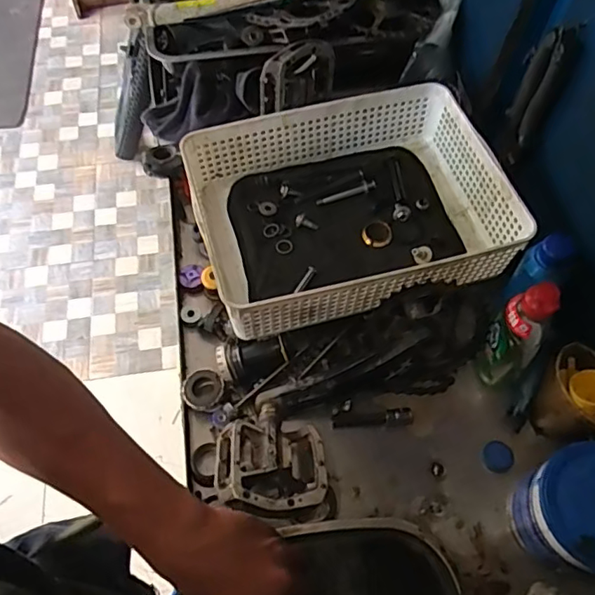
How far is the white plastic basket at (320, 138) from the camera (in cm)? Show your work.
Opposite edges: (203, 243), (501, 165)
Real size ≈ 35.1 cm
Size in the image = √((501 - 203)² + (243 - 165)²) = 308 px
Focal length ≈ 540 px
Distance = focal length × real size / size in the image = 540 × 35.1 / 308 = 61.5 cm
